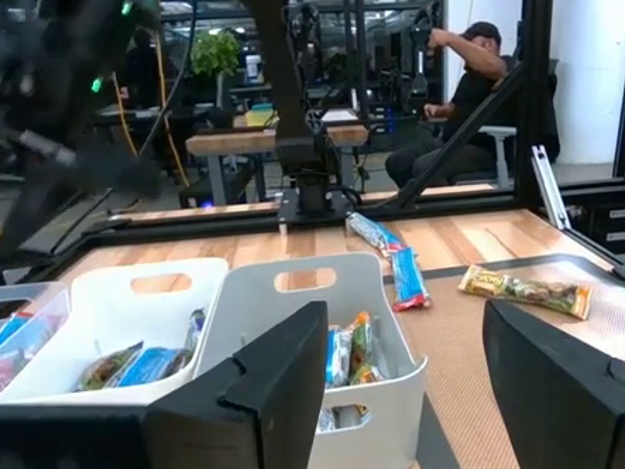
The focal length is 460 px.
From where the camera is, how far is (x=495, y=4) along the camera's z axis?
336.9 cm

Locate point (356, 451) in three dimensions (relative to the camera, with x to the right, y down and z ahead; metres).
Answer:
(0.026, 0.127, 0.264)

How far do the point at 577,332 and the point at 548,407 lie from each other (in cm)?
39.6

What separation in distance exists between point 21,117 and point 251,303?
22.1cm

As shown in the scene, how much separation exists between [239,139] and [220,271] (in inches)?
62.80

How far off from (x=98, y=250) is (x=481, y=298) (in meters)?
0.587

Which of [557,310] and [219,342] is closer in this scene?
[219,342]

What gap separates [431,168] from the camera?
0.756 m

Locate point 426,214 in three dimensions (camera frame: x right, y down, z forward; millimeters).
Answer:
(198, -35, 771)

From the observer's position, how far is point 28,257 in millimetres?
658

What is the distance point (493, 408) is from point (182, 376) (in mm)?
221

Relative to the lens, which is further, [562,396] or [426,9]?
[426,9]

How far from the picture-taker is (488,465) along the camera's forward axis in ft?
0.914

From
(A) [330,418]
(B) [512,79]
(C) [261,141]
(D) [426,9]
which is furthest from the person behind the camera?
(D) [426,9]

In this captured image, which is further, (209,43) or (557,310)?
(209,43)

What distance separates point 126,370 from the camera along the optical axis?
388mm

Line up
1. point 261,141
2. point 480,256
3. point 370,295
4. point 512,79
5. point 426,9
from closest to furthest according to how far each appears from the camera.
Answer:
point 370,295
point 480,256
point 512,79
point 261,141
point 426,9

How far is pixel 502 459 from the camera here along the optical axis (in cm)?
28.1

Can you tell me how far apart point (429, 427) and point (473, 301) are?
195 mm

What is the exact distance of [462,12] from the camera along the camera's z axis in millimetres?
3450

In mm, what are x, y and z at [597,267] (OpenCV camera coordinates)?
(351, 41, 522)

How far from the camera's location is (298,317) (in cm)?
9.6

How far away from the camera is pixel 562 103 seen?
10.607ft
